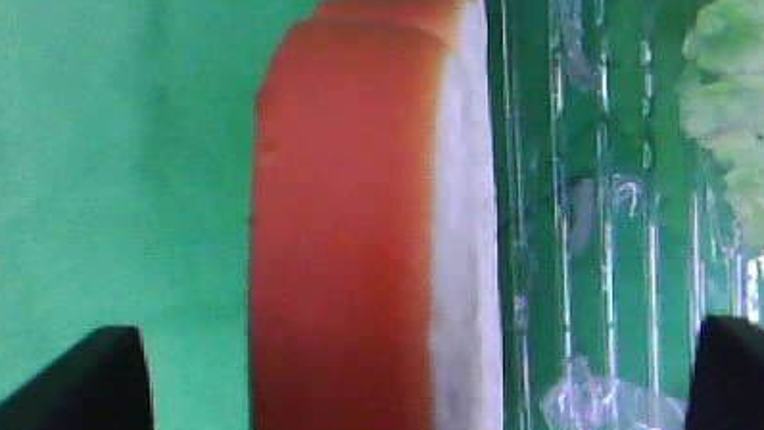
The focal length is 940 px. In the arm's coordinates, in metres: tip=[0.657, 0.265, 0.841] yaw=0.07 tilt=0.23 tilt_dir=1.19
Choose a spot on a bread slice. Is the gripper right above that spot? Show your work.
Bread slice: at (373, 298)
Going straight down, the gripper lands at: (416, 389)
Gap right in the picture ≈ -0.008 m
Gap up in the picture ≈ 0.021 m
Picture right, in the arm's axes = (cos(yaw), sin(yaw)) = (cos(0.07), sin(0.07)) = (0.998, 0.070)
Picture up, in the arm's axes = (-sin(yaw), cos(yaw)) = (-0.070, 0.998)
Move = gap right * picture right + gap up * picture up = -0.008 * (0.998, 0.070) + 0.021 * (-0.070, 0.998) = (-0.009, 0.020) m
Goal = tip + move = (0.657, 0.265) + (-0.009, 0.020) = (0.648, 0.285) m
Length of the move = sqrt((-0.009)^2 + 0.020^2) = 0.022 m
Lined up (within 0.02 m)? 0.022 >= 0.02, so no
